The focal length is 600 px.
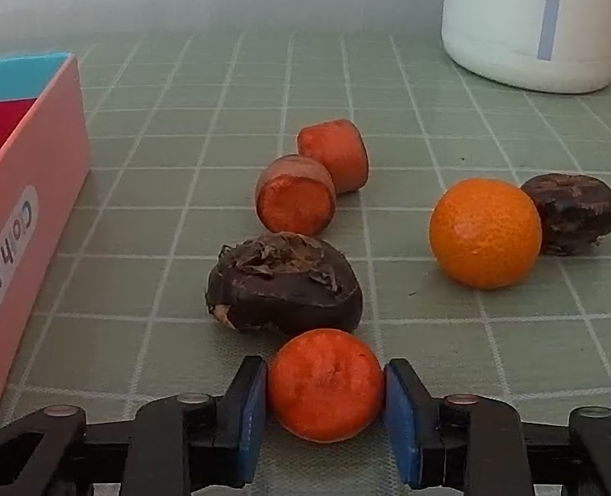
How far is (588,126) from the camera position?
31.7cm

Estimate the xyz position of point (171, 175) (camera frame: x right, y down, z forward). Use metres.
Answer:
(-0.062, -0.033, 0.272)

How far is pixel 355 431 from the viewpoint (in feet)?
0.459

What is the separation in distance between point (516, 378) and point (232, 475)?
0.347 feet

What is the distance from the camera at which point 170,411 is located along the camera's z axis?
9.7cm

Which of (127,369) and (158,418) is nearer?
(158,418)

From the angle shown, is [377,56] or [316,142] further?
[377,56]

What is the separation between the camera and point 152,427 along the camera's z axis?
92 mm

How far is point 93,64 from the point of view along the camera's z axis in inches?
15.37

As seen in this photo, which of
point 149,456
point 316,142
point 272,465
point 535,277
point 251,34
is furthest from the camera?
point 251,34

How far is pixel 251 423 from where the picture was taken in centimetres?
11.1

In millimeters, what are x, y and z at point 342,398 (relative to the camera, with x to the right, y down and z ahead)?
(8, 35, 136)

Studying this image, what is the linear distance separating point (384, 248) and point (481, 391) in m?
0.075

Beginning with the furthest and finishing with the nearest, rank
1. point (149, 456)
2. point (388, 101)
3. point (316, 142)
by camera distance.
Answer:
point (388, 101), point (316, 142), point (149, 456)

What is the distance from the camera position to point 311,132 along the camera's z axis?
24.7 cm

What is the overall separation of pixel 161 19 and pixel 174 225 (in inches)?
11.48

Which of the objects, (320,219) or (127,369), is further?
(320,219)

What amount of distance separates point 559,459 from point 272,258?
0.342 ft

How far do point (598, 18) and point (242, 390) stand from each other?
1.074ft

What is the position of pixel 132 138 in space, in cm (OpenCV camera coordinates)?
(-9.1, -5.7, 30.4)

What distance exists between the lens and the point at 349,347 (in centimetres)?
14.4

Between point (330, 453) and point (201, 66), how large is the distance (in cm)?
29.7

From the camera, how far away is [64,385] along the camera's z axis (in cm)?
17.2
